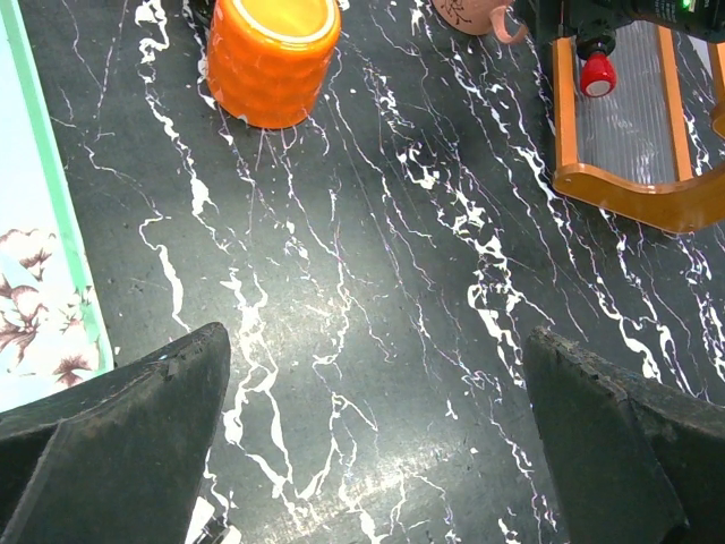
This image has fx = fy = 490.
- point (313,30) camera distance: 12.9 inches
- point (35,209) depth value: 12.2 inches
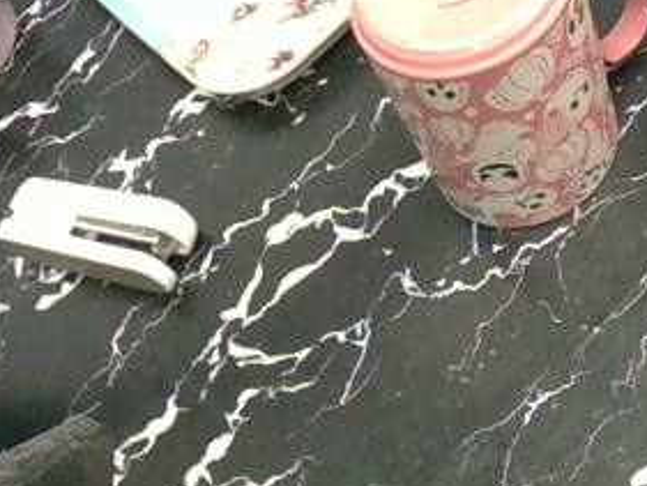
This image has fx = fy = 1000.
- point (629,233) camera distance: 16.5 inches
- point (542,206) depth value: 16.8 inches
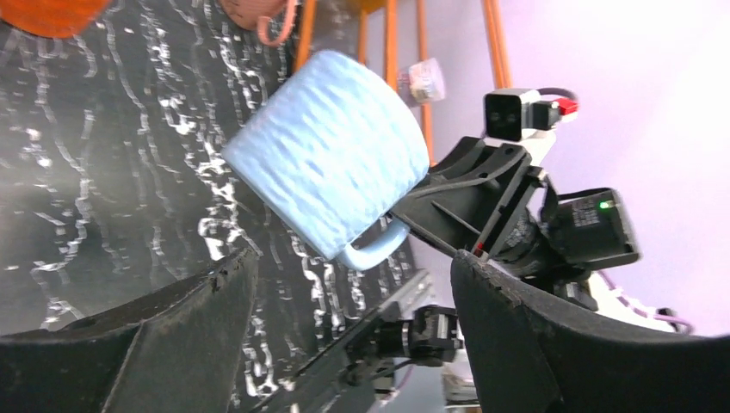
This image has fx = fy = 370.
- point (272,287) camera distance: 18.3 inches
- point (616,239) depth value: 11.7 inches
